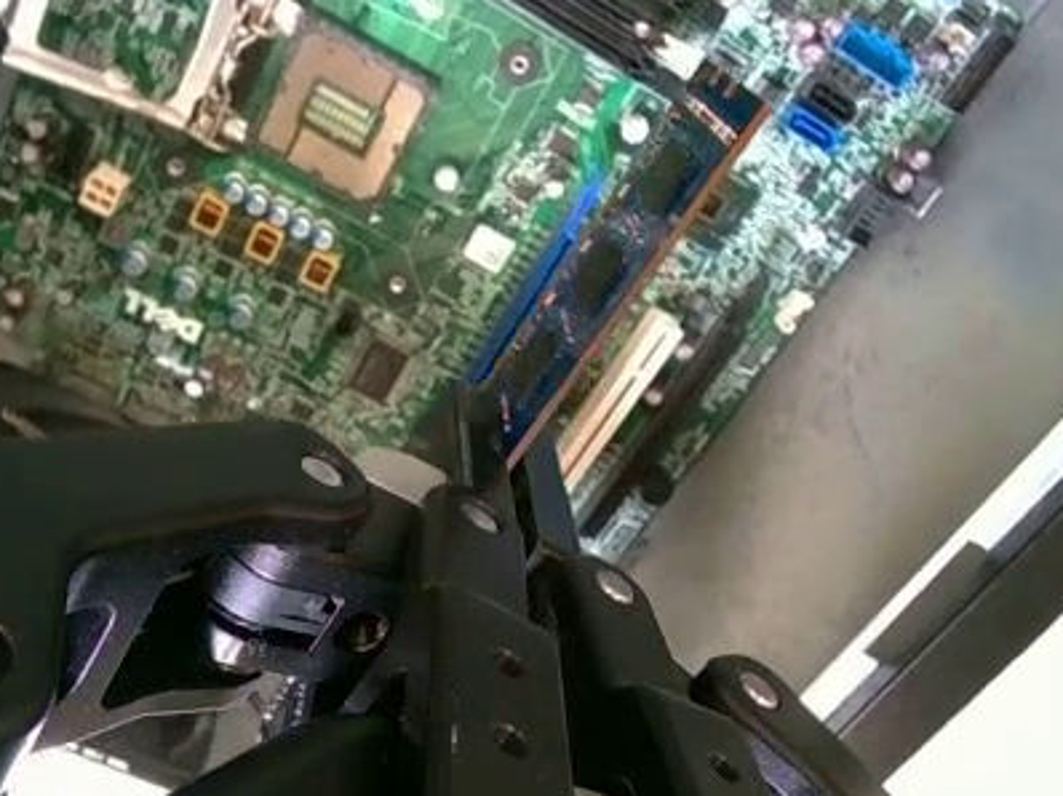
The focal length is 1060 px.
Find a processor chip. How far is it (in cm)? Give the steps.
Position in the image: (348, 110)
Edge pixels: (312, 172), (372, 52)
Size in pixels = sqrt((372 - 312)^2 + (172 - 52)^2) = 134 px
Physical size ≈ 3.8 cm
Depth = focal length * physical size / size in pixels = 1060 * 3.8 / 134 = 30.1 cm
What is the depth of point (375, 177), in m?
0.316
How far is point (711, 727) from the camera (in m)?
0.096
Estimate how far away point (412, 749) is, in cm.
8.2
